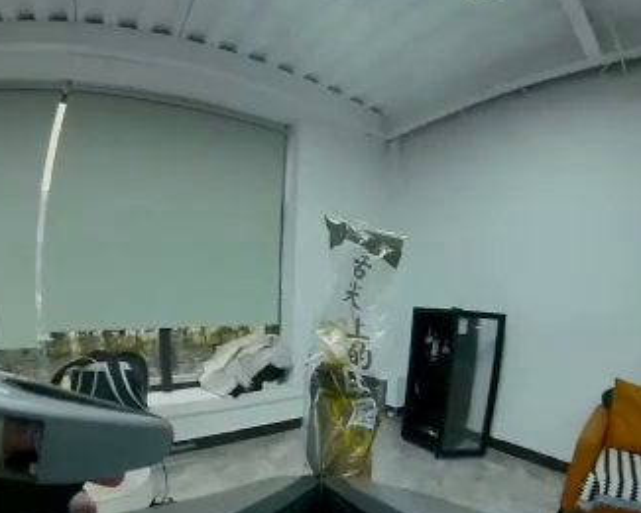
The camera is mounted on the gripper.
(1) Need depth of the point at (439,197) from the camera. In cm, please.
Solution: I'd say 246.1 cm.
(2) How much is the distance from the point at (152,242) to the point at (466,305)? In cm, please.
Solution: Approximately 231.4 cm.
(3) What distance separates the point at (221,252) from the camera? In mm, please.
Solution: Estimated at 2178 mm.
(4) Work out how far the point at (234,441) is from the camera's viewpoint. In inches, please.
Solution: I'd say 72.9 in.
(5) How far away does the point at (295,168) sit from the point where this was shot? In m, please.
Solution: Depth: 2.432 m.
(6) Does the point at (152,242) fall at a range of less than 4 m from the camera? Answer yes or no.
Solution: Yes.
